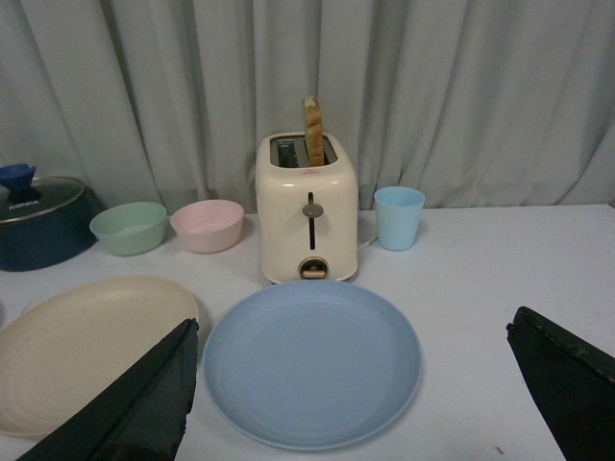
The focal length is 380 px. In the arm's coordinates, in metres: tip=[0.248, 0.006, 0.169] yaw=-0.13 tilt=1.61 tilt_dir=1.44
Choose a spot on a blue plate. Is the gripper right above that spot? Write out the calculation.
Blue plate: at (312, 360)
Going straight down, the gripper lands: below the picture
Error right in the picture ≈ -0.011 m
Error up in the picture ≈ 0.223 m
Picture right, in the arm's axes = (cos(yaw), sin(yaw)) = (cos(-0.13), sin(-0.13)) = (0.992, -0.130)
Picture up, in the arm's axes = (-sin(yaw), cos(yaw)) = (0.130, 0.992)
Move = error right · picture right + error up · picture up = -0.011 · (0.992, -0.130) + 0.223 · (0.130, 0.992) = (0.018, 0.223) m
New position = tip + move = (0.248, 0.006) + (0.018, 0.223) = (0.266, 0.229) m
Length of the move = √(0.018² + 0.223²) = 0.224 m
Lined up (within 0.02 m)? 0.224 ≥ 0.02, so no
